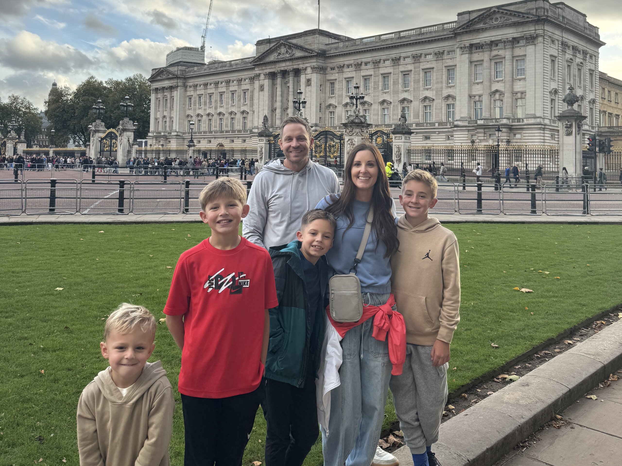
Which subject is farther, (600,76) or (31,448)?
(600,76)

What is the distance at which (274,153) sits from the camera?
4216 centimetres

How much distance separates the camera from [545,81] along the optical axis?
58438 mm

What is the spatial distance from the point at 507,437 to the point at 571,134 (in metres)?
34.7

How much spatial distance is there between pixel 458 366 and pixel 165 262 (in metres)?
5.92

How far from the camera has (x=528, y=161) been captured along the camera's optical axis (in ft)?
165

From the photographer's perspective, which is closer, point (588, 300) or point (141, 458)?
point (141, 458)

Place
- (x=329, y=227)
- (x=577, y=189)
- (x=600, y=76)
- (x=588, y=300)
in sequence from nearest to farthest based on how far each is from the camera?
(x=329, y=227), (x=588, y=300), (x=577, y=189), (x=600, y=76)

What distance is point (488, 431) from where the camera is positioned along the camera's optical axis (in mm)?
4164

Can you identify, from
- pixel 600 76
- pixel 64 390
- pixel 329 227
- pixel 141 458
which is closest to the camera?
pixel 141 458

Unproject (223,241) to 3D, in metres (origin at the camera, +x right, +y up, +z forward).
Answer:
(-0.50, -0.05, 3.19)

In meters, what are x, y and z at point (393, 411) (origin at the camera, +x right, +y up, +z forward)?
(0.68, -1.48, 4.71)

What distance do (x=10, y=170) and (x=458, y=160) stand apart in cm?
4161

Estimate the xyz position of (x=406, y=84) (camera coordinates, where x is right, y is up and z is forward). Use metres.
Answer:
(11.93, 18.58, 70.81)

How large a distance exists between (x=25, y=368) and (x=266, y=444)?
277cm

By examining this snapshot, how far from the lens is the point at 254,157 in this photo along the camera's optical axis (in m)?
71.2

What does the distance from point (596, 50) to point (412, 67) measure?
21844 mm

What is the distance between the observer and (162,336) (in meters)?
6.09

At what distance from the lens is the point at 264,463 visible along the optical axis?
12.7ft

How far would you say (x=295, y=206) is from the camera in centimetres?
402

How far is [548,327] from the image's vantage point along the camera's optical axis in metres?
6.80

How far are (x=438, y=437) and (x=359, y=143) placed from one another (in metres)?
2.12

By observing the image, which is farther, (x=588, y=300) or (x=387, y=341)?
(x=588, y=300)
